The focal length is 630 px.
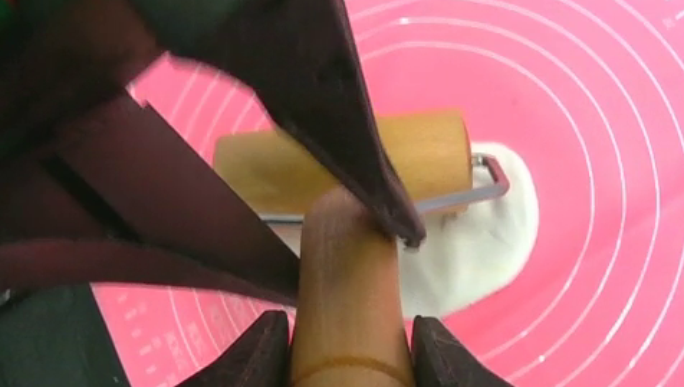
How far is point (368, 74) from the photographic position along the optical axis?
0.292 m

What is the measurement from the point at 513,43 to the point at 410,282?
113 millimetres

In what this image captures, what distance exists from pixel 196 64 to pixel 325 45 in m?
0.026

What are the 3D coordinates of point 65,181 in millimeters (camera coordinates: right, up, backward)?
(-52, 2, -119)

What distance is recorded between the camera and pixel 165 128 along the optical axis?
0.549 feet

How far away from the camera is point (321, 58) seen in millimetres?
107

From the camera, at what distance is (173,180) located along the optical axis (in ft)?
0.497

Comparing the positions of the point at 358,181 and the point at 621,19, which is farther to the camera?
the point at 621,19

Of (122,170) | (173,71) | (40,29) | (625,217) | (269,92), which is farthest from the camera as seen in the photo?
(173,71)

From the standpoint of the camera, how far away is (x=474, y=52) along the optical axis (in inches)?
10.99

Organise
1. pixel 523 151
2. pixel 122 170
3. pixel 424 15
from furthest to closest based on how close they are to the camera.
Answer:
1. pixel 424 15
2. pixel 523 151
3. pixel 122 170

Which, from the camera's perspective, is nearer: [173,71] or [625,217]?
[625,217]

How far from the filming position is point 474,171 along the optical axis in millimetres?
252

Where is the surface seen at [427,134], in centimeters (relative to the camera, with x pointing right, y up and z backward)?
(2.9, 2.0, -21.3)

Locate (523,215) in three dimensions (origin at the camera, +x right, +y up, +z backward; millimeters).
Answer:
(73, -9, -250)

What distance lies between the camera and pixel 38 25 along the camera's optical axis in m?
0.079

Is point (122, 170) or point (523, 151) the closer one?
point (122, 170)

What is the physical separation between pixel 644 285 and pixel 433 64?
13.0 centimetres

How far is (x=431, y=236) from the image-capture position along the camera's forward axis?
0.258m

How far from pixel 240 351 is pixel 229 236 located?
0.048 metres

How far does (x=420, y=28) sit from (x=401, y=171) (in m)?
0.105

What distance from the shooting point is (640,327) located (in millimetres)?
226

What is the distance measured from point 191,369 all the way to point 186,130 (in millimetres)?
116
